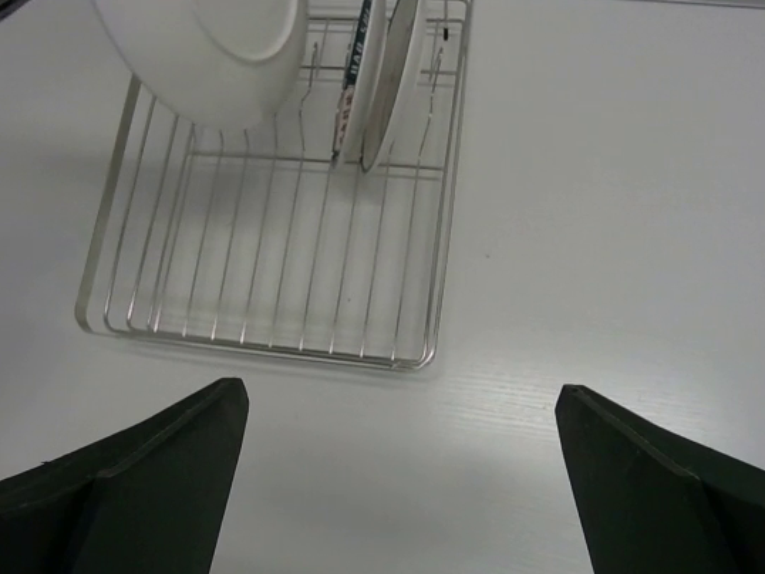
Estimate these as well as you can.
Would the hand remain short of the plate @ 401,64 following a 20 inches forward move along its axis? -> no
